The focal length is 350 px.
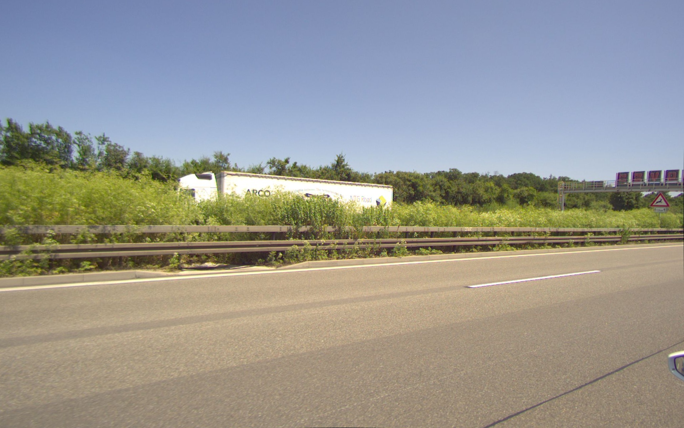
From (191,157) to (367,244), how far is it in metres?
28.1

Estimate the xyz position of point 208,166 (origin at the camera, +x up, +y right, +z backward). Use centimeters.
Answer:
(475, -1327, -3432)

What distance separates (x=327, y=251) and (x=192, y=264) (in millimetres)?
4277

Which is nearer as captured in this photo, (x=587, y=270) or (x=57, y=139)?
(x=587, y=270)

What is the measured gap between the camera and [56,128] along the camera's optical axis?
92.2ft

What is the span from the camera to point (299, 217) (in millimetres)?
11237

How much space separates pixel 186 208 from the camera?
10.6 m

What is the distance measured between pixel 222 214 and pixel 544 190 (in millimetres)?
73514

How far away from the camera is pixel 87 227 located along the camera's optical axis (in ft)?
27.3

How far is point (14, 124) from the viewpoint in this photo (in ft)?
88.1

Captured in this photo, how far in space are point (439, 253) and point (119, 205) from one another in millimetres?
10567

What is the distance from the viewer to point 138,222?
932 centimetres

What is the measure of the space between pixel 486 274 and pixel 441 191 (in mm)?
43285

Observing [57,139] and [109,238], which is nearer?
[109,238]

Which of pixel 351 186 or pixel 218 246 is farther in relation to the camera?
pixel 351 186

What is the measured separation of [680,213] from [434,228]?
3065 cm

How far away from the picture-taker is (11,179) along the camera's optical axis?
7743mm

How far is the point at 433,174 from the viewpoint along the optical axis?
5195cm

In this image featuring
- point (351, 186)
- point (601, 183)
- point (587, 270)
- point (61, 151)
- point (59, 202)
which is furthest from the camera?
point (601, 183)

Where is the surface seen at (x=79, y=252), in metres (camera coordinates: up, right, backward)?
(-0.80, -6.13, -8.10)

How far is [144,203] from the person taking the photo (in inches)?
351

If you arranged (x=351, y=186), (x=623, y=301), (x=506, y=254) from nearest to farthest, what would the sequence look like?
(x=623, y=301) → (x=506, y=254) → (x=351, y=186)

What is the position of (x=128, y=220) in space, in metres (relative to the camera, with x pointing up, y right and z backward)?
(-0.10, -5.61, -9.11)
